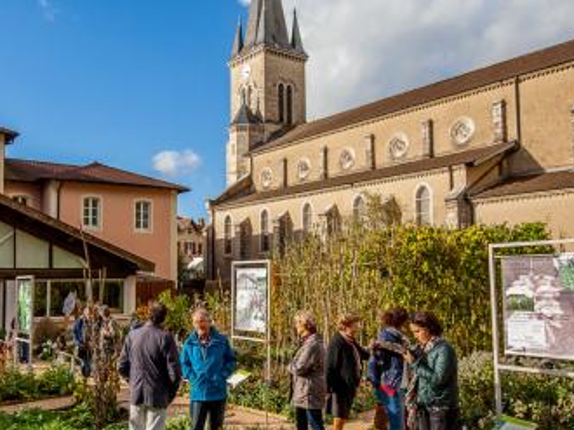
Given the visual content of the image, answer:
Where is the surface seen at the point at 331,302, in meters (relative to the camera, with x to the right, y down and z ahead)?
(0.83, 1.69, 11.26)

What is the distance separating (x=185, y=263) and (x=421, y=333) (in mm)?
58377

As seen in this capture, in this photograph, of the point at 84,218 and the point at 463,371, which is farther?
the point at 84,218

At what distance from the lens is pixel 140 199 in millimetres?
28445

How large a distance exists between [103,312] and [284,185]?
40.7 metres

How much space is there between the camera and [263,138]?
54.8 meters

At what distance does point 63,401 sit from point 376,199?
22.5 m

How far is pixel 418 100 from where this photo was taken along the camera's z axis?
4067 centimetres

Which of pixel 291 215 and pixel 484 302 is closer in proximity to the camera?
pixel 484 302

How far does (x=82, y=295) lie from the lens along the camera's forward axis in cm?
1997

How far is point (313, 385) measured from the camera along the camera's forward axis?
6622 mm

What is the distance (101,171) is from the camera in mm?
29577

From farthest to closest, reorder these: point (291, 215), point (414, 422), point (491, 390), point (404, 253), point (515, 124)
point (291, 215) → point (515, 124) → point (404, 253) → point (491, 390) → point (414, 422)

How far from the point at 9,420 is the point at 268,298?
4.59 meters

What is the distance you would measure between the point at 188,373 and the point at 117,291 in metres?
12.0

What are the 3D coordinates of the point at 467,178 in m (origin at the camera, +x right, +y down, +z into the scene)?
(9.29, -1.83, 31.35)

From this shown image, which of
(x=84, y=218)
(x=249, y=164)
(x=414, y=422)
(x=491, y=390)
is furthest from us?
(x=249, y=164)

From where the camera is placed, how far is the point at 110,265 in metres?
15.3

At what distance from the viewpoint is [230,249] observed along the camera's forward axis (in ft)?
153

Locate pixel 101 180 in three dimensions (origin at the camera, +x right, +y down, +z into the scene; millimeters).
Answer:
(-8758, -1614, 27206)

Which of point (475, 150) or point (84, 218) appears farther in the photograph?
point (475, 150)

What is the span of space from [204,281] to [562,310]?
123ft

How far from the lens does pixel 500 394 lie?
24.5ft
